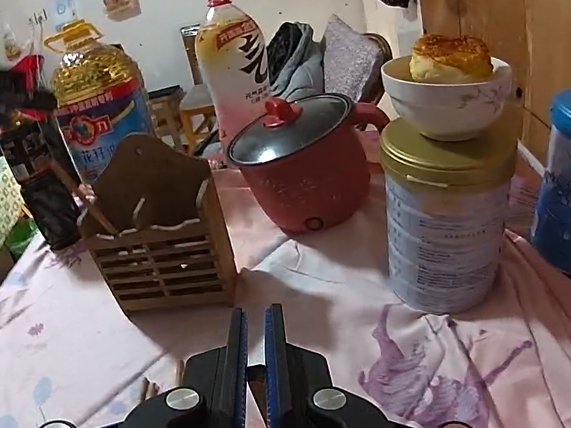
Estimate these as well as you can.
Seen from the camera, which is farther off, the red pot or the bowl?
A. the bowl
B. the red pot

B

I'd like to know the width of the red pot.
A. 36 cm
B. 17 cm
C. 8 cm
D. 4 cm

B

Work out how far the slatted wooden holder is from the camera's viewpoint.
A. 89 cm
B. 29 cm
C. 61 cm
D. 42 cm

D

